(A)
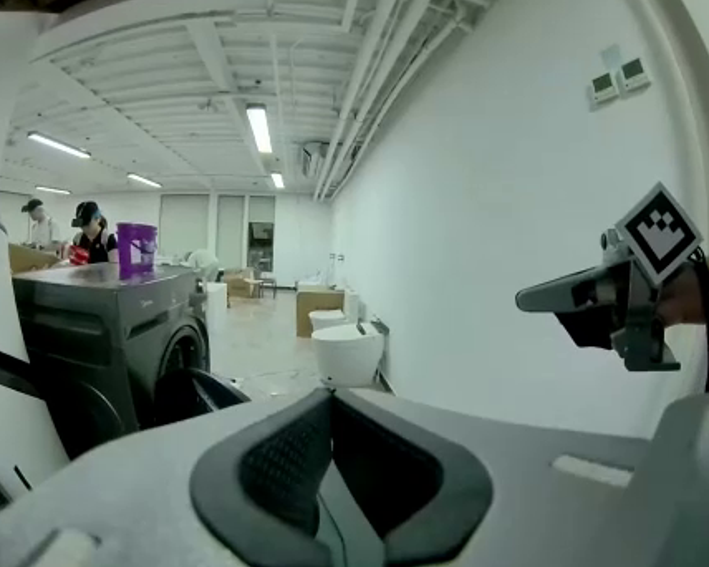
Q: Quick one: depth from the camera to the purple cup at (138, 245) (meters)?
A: around 0.7 metres
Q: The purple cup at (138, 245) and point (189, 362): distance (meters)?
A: around 0.5 metres
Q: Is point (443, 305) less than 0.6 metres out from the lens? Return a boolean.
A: false
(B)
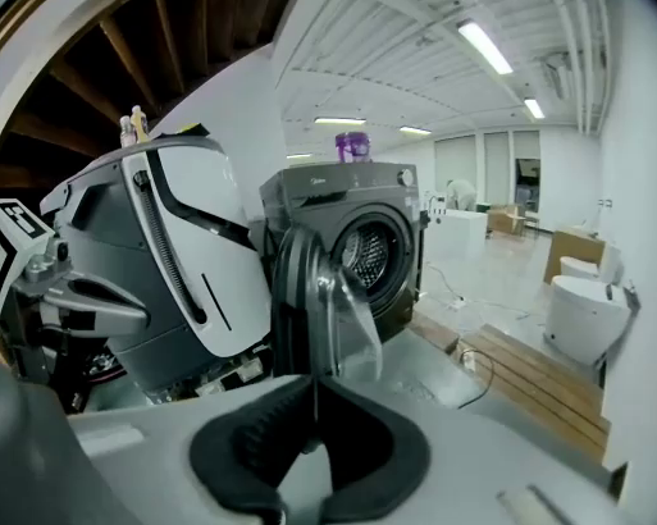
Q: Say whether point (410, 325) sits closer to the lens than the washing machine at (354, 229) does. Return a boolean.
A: false
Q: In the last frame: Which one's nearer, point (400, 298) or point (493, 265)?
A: point (400, 298)
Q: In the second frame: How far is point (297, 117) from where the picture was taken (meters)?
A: around 3.6 metres
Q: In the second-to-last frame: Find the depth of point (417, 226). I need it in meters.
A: around 1.8 metres
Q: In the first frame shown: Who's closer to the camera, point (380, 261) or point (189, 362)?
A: point (189, 362)
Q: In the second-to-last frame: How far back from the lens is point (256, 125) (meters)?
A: around 2.2 metres
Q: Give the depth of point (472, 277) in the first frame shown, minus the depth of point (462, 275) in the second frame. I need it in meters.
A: -0.9 metres
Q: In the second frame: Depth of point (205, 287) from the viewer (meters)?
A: around 0.6 metres
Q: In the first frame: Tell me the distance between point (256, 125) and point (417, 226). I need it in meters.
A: around 2.0 metres
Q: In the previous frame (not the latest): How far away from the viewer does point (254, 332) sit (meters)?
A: around 3.3 metres
